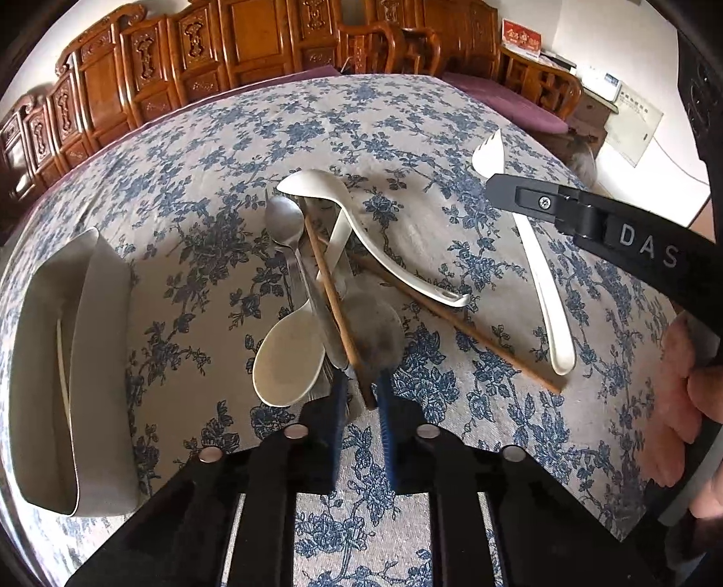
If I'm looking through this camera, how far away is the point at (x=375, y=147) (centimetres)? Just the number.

27.6

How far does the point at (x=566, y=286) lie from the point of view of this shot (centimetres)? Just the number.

18.5

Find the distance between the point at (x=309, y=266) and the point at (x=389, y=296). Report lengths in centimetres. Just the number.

5.7

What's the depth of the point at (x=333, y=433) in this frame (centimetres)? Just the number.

7.7

